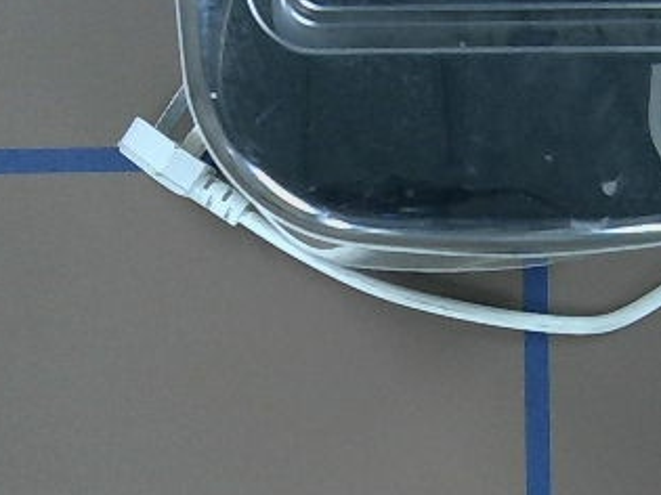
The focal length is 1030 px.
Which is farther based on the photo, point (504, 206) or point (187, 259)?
point (187, 259)

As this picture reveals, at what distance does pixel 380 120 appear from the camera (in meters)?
0.219

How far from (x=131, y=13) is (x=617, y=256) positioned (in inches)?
8.46

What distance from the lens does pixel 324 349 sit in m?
0.405

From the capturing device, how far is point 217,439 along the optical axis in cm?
40.5

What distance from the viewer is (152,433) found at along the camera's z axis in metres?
0.407

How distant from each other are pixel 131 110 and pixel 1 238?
0.071m

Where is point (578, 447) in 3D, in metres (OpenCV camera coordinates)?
(0.098, 0.079, 0.396)

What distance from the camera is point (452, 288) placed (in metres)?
0.401

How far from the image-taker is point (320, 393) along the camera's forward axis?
404mm

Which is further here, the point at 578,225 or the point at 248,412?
the point at 248,412

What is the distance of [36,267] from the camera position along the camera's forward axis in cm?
41.5

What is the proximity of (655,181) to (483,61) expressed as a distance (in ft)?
0.146

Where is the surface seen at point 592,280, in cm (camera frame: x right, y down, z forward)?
(10.4, 1.3, 40.0)

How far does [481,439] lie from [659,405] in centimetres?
7.2

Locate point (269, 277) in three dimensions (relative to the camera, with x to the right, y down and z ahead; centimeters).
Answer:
(-2.4, 1.2, 40.9)

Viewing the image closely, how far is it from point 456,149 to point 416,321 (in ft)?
0.631

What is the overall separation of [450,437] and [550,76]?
0.214 metres

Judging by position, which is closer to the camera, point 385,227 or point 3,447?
point 385,227

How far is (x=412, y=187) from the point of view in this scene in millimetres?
219

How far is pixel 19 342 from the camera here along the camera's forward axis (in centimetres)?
41.3
